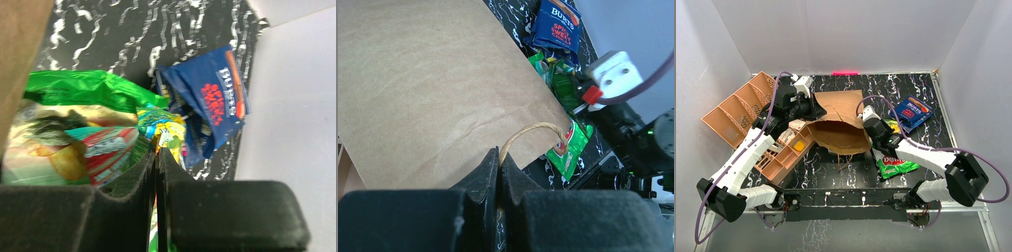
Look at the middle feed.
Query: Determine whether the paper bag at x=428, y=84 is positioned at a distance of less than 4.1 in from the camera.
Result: no
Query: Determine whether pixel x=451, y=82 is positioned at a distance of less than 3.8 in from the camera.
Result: no
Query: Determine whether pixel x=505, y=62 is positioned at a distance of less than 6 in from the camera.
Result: no
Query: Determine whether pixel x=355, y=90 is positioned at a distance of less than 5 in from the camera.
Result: no
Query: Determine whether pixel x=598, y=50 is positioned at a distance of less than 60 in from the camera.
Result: yes
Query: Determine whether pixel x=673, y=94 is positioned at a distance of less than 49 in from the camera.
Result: yes
